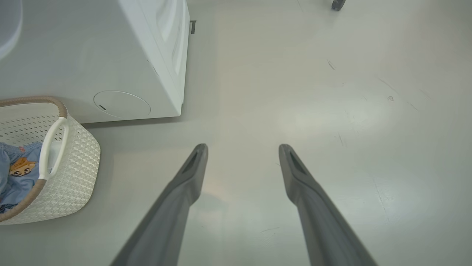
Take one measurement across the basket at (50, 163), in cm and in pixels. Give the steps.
Actual size ≈ 22.9 cm
Opposite edges: (50, 97), (50, 218)
Size in the image = 218 - 97 = 121 px
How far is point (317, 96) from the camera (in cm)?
51.8
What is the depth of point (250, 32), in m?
0.660
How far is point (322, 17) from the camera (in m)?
0.691
